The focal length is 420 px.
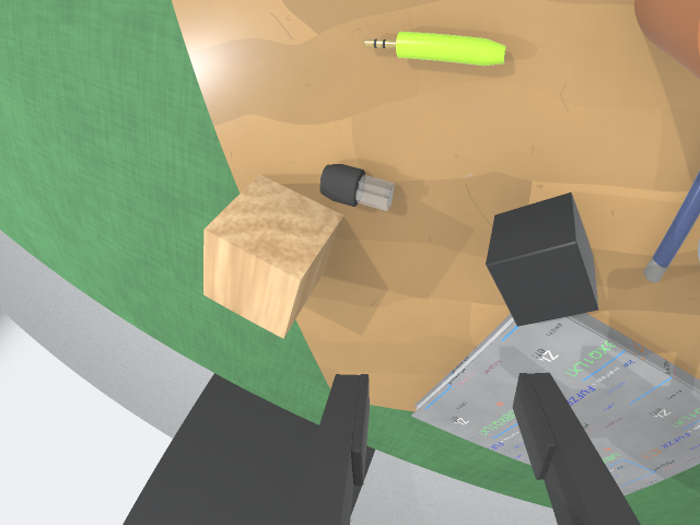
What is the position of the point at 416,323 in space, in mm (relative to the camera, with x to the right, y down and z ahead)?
(39, 36, 248)

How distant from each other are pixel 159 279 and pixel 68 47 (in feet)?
0.644

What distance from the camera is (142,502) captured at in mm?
1258

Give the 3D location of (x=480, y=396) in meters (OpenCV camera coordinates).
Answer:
(0.083, 0.087, 0.256)

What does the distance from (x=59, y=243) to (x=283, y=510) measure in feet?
4.469

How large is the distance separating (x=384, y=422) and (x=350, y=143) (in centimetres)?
25.2

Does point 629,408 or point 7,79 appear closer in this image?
point 629,408

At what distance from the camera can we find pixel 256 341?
0.334 meters

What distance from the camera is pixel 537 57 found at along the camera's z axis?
0.431ft

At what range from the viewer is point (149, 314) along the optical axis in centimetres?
38.6

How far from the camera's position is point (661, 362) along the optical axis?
0.622 ft

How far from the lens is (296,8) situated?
0.153m

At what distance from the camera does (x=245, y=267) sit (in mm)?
189

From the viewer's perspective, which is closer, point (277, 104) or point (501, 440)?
point (277, 104)

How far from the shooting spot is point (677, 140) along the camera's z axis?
0.411ft

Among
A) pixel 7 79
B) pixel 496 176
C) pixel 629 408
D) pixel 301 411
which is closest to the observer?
pixel 496 176

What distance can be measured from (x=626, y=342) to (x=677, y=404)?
0.071 m
